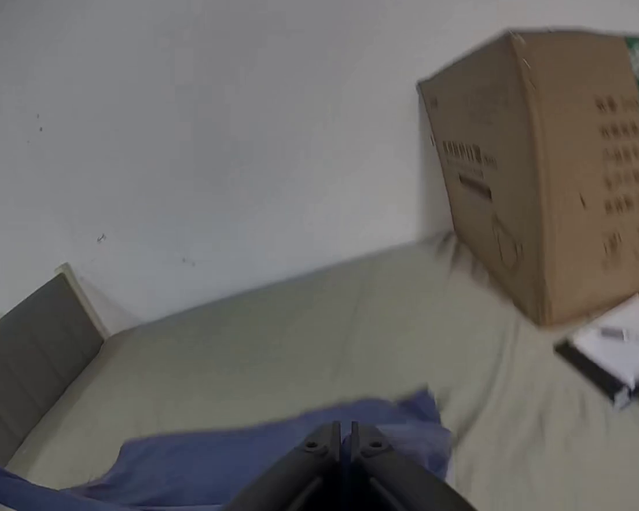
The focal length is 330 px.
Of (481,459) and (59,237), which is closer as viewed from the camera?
(481,459)

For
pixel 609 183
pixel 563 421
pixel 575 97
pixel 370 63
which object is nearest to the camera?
pixel 563 421

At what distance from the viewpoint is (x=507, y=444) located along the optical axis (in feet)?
1.057

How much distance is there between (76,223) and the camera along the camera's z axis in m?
1.115

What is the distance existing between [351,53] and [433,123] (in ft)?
1.065

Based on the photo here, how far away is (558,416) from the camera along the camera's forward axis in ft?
1.056

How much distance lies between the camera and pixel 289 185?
3.402 feet

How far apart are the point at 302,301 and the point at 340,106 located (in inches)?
23.28

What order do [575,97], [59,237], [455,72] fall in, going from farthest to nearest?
[59,237] → [455,72] → [575,97]

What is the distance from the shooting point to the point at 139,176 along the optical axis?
104.4cm

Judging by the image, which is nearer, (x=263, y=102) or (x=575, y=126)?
(x=575, y=126)

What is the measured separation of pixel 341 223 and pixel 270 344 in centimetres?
48.5

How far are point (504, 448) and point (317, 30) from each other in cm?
109.3

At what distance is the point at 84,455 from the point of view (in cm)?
54.3

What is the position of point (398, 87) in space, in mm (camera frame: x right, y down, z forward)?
(231, -518, 907)

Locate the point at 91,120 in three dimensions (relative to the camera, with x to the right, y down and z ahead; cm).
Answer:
(-83.6, -51.1, 96.8)

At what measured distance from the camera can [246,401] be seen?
1.910 feet

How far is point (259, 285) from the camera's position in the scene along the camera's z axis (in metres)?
1.167

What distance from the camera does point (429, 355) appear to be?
0.538 m

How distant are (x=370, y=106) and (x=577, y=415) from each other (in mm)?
930

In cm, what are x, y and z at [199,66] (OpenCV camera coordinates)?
(-38.5, -60.6, 90.8)

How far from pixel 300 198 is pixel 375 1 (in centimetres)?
67.7

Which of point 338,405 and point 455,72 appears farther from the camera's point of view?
point 455,72
